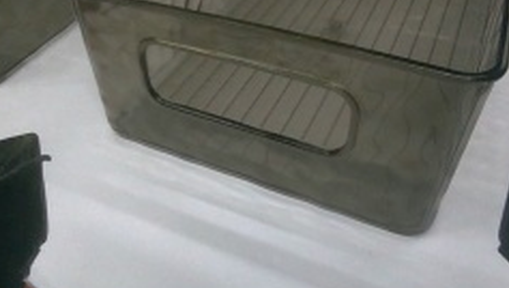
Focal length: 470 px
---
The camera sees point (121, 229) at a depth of 0.185 metres.
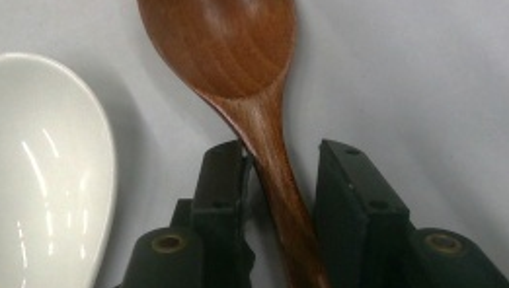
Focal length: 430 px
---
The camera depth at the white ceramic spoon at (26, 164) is 0.108 metres.
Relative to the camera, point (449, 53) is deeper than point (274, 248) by 0.020 metres.
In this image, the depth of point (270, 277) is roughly 0.105 metres.
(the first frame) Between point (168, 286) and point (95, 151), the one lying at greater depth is point (95, 151).
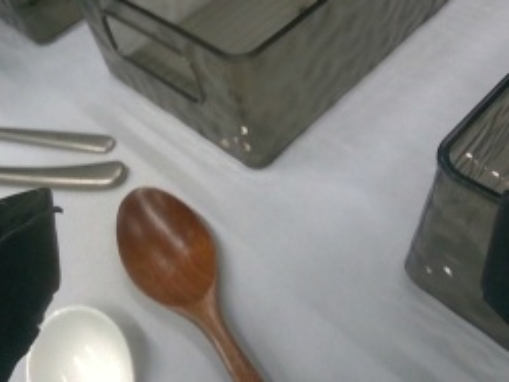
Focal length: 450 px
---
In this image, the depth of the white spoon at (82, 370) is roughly 0.180 metres.
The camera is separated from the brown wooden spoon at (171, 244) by 0.199 metres.
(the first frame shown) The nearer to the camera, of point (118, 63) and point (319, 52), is point (319, 52).
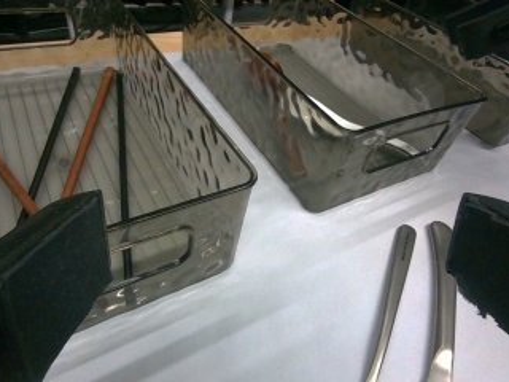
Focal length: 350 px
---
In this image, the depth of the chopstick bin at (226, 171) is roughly 0.191 metres.
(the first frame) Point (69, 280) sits 0.169 metres from the camera.
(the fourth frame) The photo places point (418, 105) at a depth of 0.322 metres.
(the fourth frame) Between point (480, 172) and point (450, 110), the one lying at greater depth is point (480, 172).
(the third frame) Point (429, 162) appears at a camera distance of 0.232 metres.
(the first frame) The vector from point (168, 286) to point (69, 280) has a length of 0.037 metres.
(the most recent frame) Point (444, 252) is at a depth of 0.250 metres.
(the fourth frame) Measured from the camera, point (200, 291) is 0.201 metres away.
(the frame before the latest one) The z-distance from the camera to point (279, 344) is 0.186 metres.
